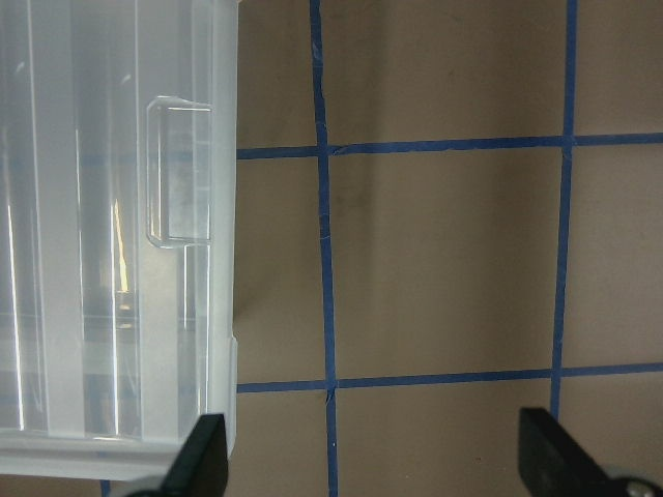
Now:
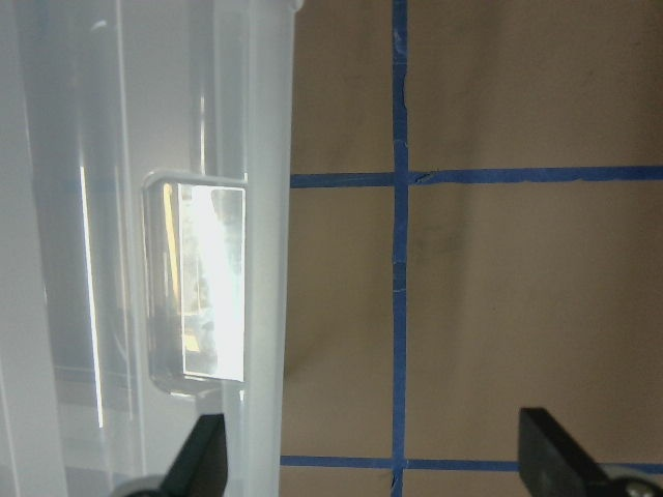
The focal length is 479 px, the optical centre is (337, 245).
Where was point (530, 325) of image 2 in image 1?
[425, 261]
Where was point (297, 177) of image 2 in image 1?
[245, 151]
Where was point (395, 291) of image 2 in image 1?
[322, 238]
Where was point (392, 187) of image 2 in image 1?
[316, 157]
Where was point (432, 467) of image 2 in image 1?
[358, 385]
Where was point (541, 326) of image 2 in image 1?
[432, 262]
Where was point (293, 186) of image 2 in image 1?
[241, 158]
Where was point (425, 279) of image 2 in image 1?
[344, 227]
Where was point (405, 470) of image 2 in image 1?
[337, 389]
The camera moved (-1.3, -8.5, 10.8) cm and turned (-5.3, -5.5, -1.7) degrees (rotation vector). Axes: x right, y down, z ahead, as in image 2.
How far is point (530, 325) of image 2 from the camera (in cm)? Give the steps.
Match in image 1: (425, 261)
Lens distortion: small
Corrected for the turn = (425, 261) rotated by (5.3, 5.5, 1.7) degrees = (474, 220)
Shift in y = 220 - 325 = -105 px
Pixels from centre = 220 - 245 = -25 px
Depth = (focal length * move down - pixels from centre * move ahead) / shift = (479 * (-8.5) - (-25) * 10.8) / (-105) = (-4071.5 - (-270)) / (-105) = -3801.5 / (-105) = 36.2 cm
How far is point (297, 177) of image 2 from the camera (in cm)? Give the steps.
Match in image 1: (245, 151)
Lens distortion: small
Corrected for the turn = (245, 151) rotated by (5.3, 5.5, 1.7) degrees = (294, 104)
Shift in y = 104 - 177 = -73 px
Pixels from centre = 104 - 245 = -141 px
Depth = (focal length * move down - pixels from centre * move ahead) / shift = (479 * (-8.5) - (-141) * 10.8) / (-73) = (-4071.5 - (-1522.8)) / (-73) = -2548.7 / (-73) = 34.9 cm
